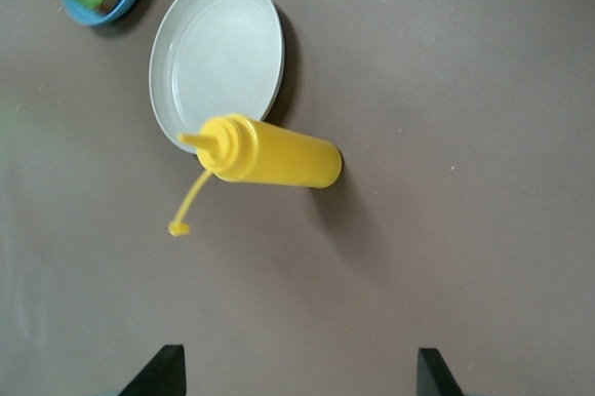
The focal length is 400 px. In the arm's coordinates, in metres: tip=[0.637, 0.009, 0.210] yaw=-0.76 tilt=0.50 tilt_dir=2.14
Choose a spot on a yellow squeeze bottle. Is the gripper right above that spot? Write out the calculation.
Yellow squeeze bottle: pixel (242, 149)
Spot straight below the gripper: (427, 278)
Offset right in the image ≈ -0.086 m
Offset up in the image ≈ 0.102 m
Image right, in the arm's axes = (cos(yaw), sin(yaw)) = (cos(-0.76), sin(-0.76)) = (0.725, -0.689)
Image up, in the arm's axes = (-sin(yaw), cos(yaw)) = (0.689, 0.725)
Move = offset right · image right + offset up · image up = -0.086 · (0.725, -0.689) + 0.102 · (0.689, 0.725) = (0.008, 0.133) m
New position = tip + move = (0.637, 0.009) + (0.008, 0.133) = (0.645, 0.142) m
Distance to move = √(0.008² + 0.133²) = 0.133 m
Lined up (within 0.02 m)? 0.133 ≥ 0.02, so no
